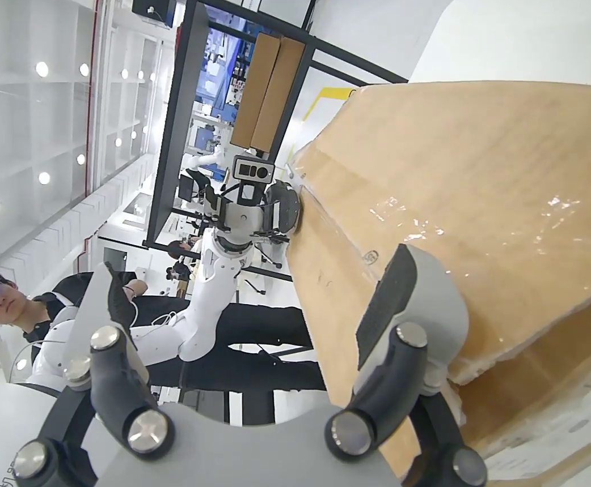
Would you say the spot at pixel (255, 345) is behind the spot at pixel (72, 77), depth-wise, from the camera's view? Format: JSON
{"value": false}
Does the spot at pixel (195, 342) appear deeper in the image than the spot at pixel (525, 332)? Format: JSON
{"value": true}
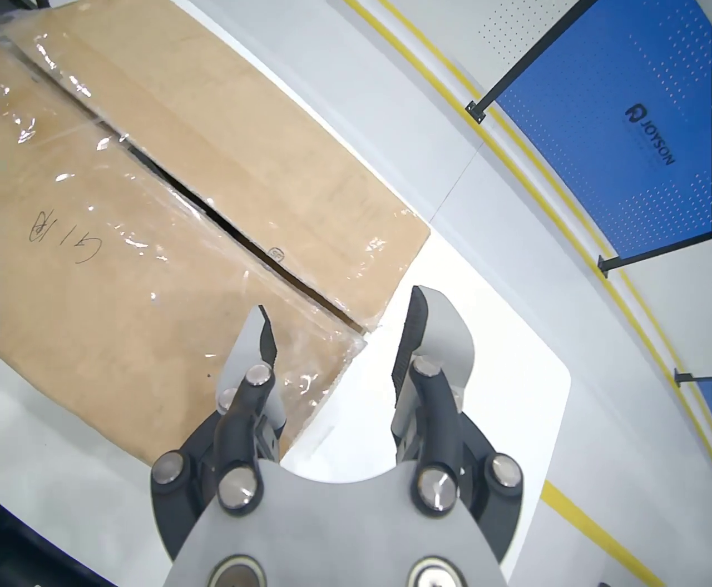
Would you say the spot at pixel (232, 145) is behind the spot at pixel (577, 83), depth-wise, from the camera's view? Format: JSON
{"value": false}
Does the spot at pixel (267, 142) appear deeper in the image than the spot at pixel (82, 169)? Format: JSON
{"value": true}
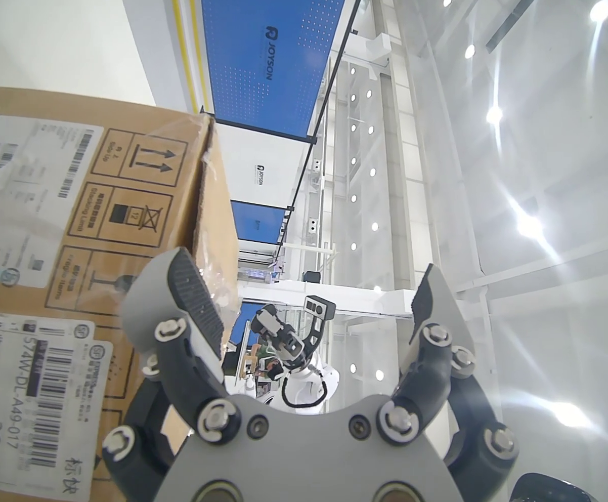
Would you say the spot at pixel (180, 121) is behind the spot at pixel (417, 239), depth-wise, from the camera's view? Format: JSON
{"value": false}
Does the spot at pixel (56, 266) appear deeper in the image than the spot at pixel (384, 353)? Format: JSON
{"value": false}
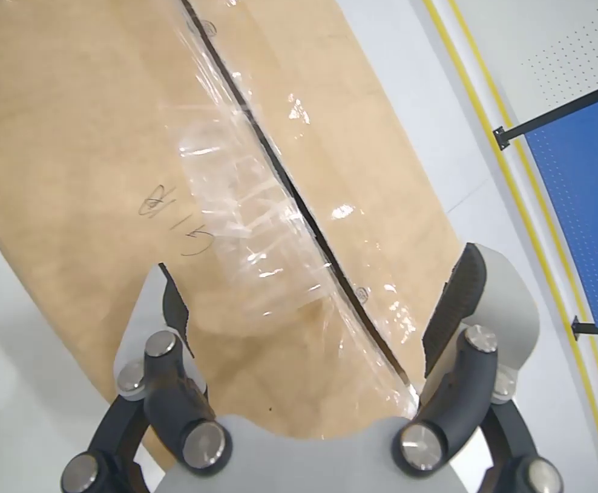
Would you say the spot at pixel (189, 26) is behind the spot at pixel (592, 344), depth-wise, from the camera's view? Format: JSON
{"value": false}
Does the spot at pixel (98, 288) appear deeper in the image than the spot at pixel (581, 187)? Format: JSON
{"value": false}
